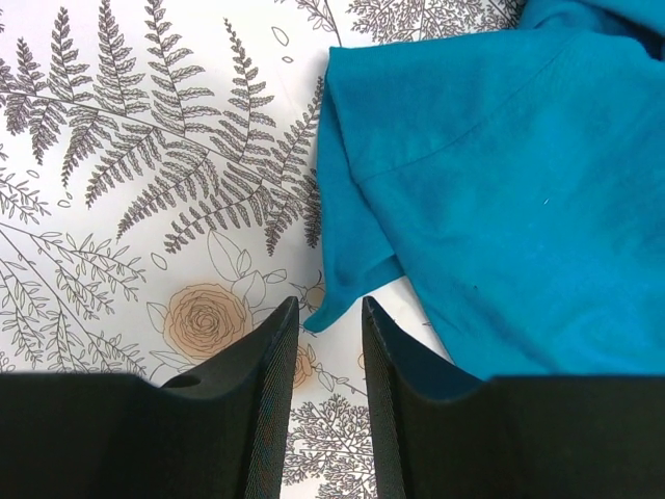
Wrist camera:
**From the spot at pixel (121, 297), how far is the spot at pixel (229, 134) in millimeters? No need to be exact.**
89 mm

**I'd like the distance from the camera to the spot at pixel (572, 208). (in millimeters) No need to be exact.**
170 mm

**If I'm looking through this camera, how far away is the spot at pixel (489, 264) in millimeters? No need to be exact.**
173 mm

**How far into the scene is the spot at pixel (20, 142), counting from the camera in millimeters? No need to be exact.**
168 mm

**Range to the spot at pixel (400, 279) in millimeters? No need to be exact.**
190 mm

**How do the spot at pixel (370, 466) and the spot at pixel (229, 134) compare, which is closer to the camera?**
the spot at pixel (229, 134)

**Can you estimate how far the spot at pixel (20, 142) is from the spot at pixel (400, 279) in millimeters? No need to be exact.**
173 mm

